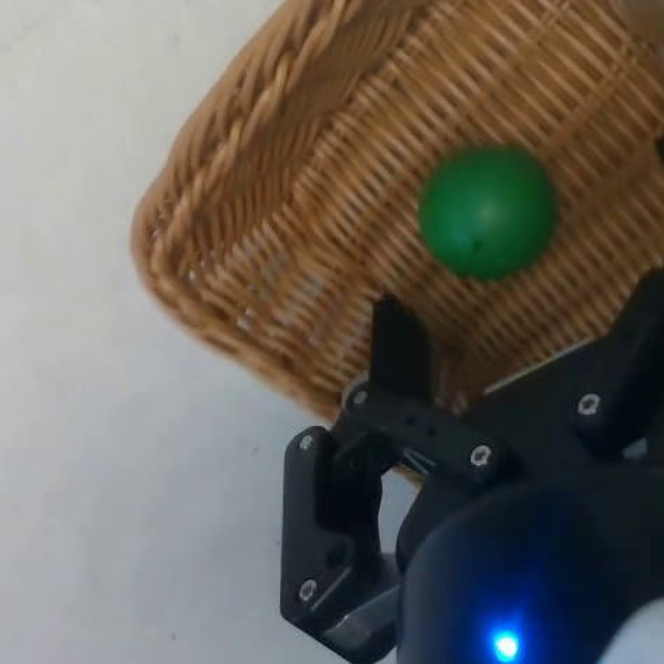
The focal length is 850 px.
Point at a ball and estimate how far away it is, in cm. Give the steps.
Position in the image: (489, 210)
Endpoints: (418, 212), (558, 212)
Apparent span = 558 - 418 = 140 px
Physical span: about 4.5 cm
Depth = focal length * physical span / apparent span = 850 * 4.5 / 140 = 27.3 cm
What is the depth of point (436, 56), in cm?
27.2
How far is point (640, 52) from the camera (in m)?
0.27
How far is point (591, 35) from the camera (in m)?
0.27
